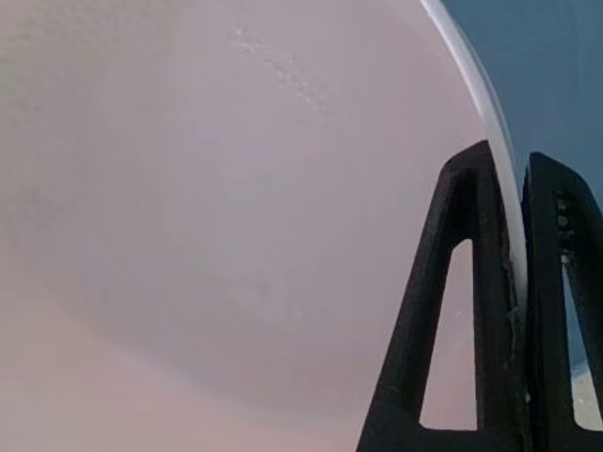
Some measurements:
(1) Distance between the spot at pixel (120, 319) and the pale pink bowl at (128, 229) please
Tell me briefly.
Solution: Roughly 0.8 in in a straight line.
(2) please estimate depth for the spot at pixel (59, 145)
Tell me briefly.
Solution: Looks like 7.3 in.
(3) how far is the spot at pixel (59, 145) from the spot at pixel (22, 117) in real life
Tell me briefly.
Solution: Around 0.4 in, point to point.
